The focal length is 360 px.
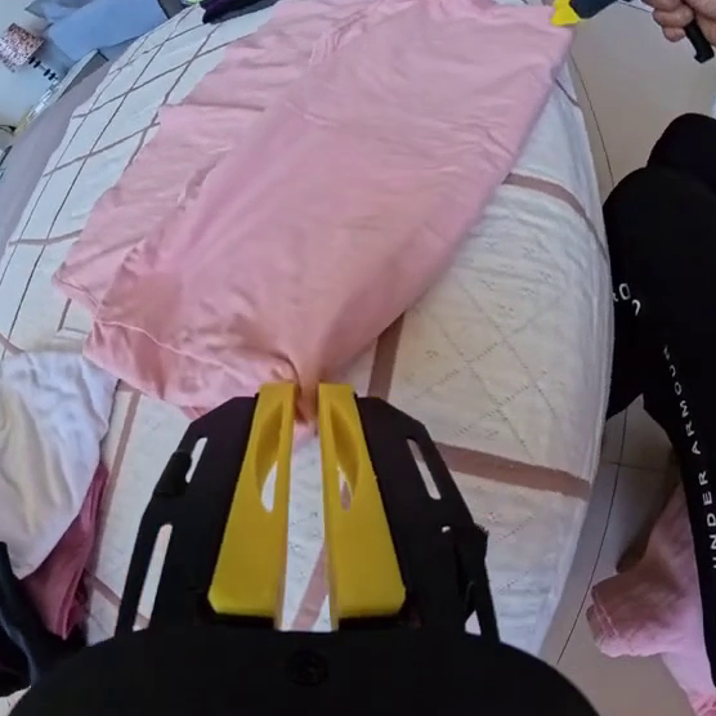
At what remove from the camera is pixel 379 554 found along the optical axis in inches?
2.68

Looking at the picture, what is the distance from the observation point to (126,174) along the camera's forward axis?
33.7 cm

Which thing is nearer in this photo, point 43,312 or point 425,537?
point 425,537

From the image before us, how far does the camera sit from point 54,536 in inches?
6.90

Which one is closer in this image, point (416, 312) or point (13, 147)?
point (416, 312)

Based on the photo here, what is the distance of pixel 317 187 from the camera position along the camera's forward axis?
0.748ft

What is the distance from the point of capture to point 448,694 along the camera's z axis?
0.131ft

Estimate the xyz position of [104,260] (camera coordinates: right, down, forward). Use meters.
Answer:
(-0.255, -0.107, 0.305)

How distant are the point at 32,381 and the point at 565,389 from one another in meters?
0.428

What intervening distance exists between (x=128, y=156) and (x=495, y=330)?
19.22 inches

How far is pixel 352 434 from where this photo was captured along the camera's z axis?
100mm

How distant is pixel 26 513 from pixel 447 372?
1.008 ft

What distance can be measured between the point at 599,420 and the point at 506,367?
3.93 inches

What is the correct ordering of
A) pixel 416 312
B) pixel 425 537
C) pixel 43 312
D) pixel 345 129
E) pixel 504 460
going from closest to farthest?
pixel 425 537 → pixel 504 460 → pixel 416 312 → pixel 345 129 → pixel 43 312

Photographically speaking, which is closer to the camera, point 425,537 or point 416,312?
point 425,537

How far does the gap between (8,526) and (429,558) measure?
286mm

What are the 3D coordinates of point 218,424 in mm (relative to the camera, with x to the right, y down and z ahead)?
(-39, 19, 96)

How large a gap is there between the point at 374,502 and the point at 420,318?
0.133 meters

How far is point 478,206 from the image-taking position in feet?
0.681

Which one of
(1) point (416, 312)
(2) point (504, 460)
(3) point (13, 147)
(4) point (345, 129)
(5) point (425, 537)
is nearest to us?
(5) point (425, 537)

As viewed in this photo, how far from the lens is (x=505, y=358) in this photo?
0.181 meters

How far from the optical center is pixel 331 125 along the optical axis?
24.4 cm

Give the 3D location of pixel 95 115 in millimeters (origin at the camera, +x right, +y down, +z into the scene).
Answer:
(-500, -517, 513)
